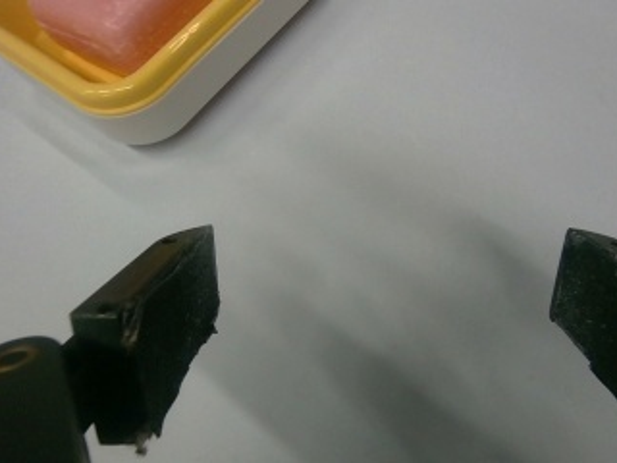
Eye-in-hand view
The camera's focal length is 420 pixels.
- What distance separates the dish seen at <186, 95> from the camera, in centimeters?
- 16.1 centimeters
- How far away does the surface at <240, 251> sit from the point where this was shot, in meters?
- 0.158 meters
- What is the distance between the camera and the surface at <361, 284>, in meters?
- 0.147 meters
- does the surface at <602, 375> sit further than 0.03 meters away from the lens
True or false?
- True
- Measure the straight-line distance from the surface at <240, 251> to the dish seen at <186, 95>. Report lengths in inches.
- 2.4 inches
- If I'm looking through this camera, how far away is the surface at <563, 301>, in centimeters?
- 8.8 centimeters
